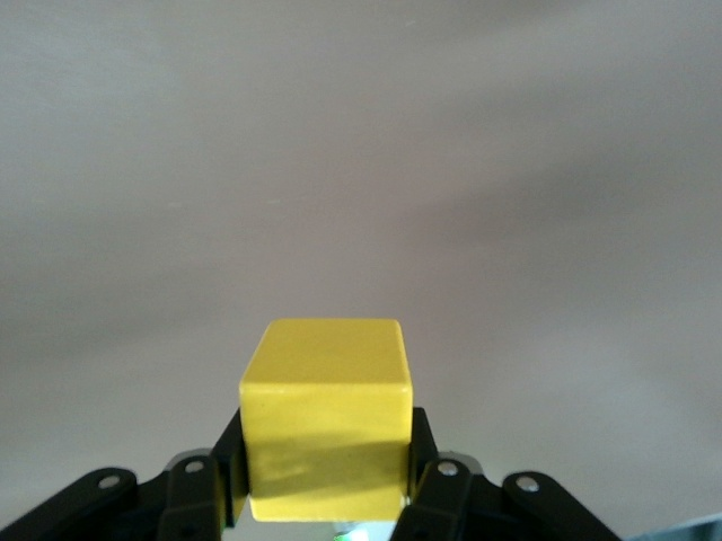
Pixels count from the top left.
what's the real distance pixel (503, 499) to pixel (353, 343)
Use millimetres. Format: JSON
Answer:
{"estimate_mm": 76}
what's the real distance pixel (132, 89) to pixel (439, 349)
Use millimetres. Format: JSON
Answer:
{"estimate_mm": 431}
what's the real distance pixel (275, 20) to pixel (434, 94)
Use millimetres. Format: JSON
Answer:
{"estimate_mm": 157}
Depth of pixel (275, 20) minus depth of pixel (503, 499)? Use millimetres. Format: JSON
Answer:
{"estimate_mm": 268}
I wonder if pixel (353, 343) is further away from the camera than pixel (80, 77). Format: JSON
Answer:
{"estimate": false}
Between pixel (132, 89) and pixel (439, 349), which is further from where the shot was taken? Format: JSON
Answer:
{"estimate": "pixel (439, 349)"}
